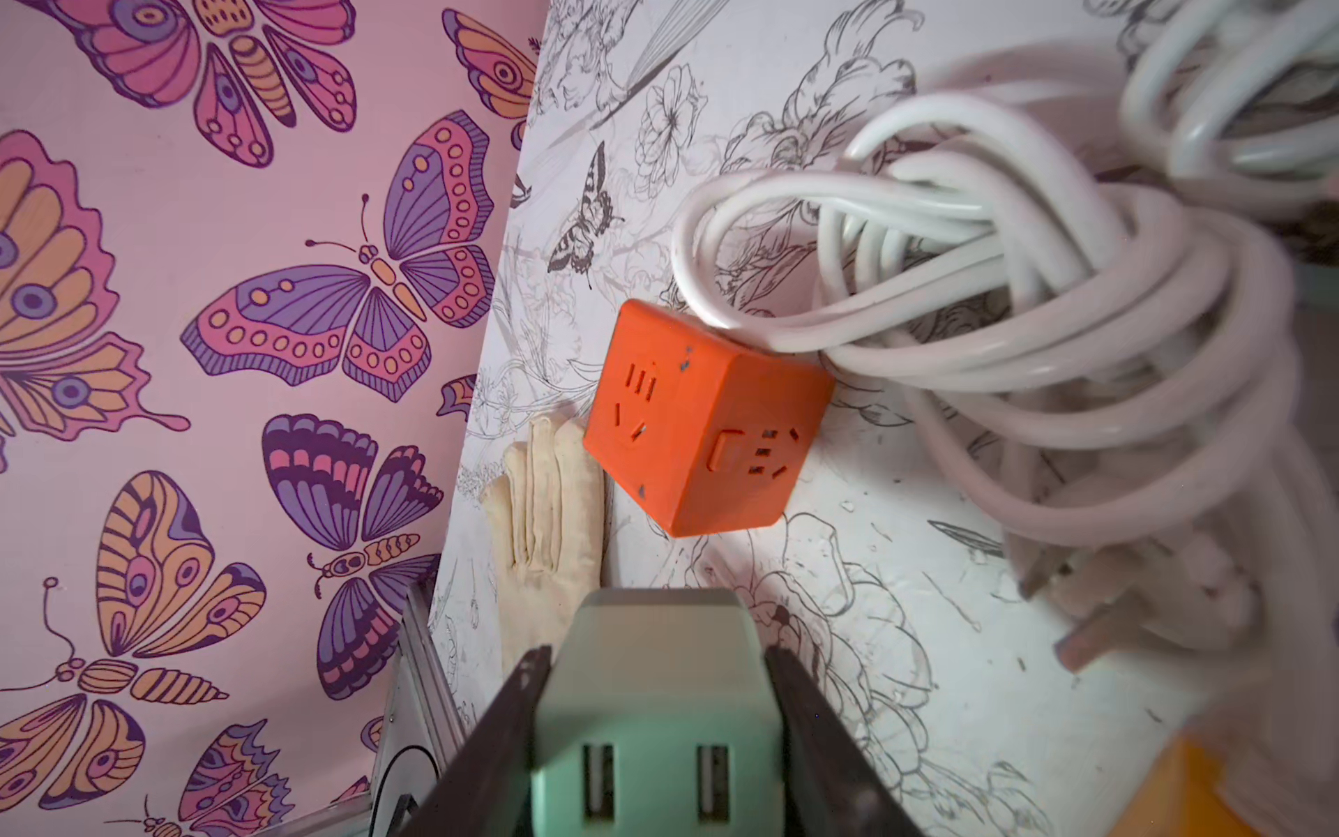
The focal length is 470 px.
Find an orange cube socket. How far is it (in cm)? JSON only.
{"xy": [695, 419], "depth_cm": 14.1}
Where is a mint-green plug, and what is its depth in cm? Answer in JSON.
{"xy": [656, 653], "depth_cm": 8.3}
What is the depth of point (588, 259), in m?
0.309
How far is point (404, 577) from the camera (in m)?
0.545
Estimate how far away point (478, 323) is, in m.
0.508
